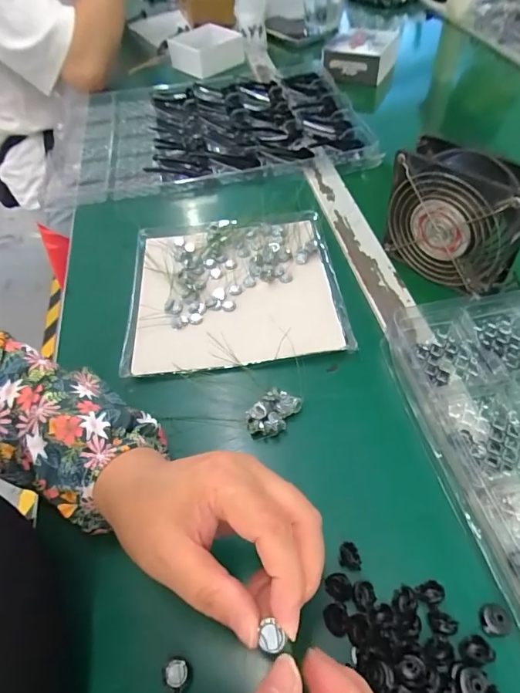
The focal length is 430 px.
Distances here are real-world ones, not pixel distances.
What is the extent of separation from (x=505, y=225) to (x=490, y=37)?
792 mm

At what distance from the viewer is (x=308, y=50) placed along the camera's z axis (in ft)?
3.095

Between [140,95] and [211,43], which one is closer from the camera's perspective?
[140,95]

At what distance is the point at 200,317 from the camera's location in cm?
41.3

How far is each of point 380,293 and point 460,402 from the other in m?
0.146

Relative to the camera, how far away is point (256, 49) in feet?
3.015

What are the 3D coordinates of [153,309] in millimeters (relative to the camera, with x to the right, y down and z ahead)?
(-103, -36, 413)

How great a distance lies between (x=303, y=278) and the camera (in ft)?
1.427

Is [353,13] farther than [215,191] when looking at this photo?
Yes

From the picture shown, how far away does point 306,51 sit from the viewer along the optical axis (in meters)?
0.944

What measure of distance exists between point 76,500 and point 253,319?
215 mm

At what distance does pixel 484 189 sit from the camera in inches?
13.74

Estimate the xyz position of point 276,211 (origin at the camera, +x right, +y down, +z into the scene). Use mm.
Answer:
(19, -156, 498)

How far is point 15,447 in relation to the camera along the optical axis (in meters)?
0.279

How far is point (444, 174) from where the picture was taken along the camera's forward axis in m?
0.364

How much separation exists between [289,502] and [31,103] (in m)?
1.001

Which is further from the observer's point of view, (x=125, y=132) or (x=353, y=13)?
(x=353, y=13)

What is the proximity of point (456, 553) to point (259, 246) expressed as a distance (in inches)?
13.28

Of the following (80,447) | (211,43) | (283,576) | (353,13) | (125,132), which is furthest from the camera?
(353,13)

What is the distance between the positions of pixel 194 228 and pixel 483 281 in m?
0.312

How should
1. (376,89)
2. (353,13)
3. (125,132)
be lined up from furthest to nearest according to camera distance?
(353,13) > (376,89) > (125,132)

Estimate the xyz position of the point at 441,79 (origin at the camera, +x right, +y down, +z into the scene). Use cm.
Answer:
(47.8, -70.2, 113.2)

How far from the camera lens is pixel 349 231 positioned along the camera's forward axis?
49.1 cm
